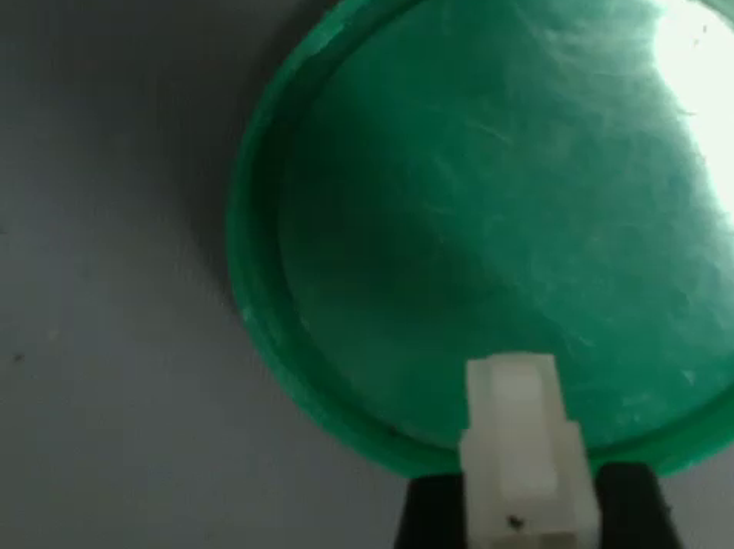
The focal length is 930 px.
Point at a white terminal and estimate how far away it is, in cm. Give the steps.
Position in the image: (528, 460)
Edge pixels: (461, 460), (585, 449)
Apparent size = √((585 - 461)² + (460 - 449)²) = 124 px
Physical size ≈ 1.3 cm
Depth = focal length × physical size / apparent size = 930 × 1.3 / 124 = 9.8 cm
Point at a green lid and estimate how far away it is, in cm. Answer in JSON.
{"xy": [553, 183], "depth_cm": 13.1}
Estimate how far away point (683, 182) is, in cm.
13.2
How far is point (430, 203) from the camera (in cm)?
13.2
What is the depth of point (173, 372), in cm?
14.4
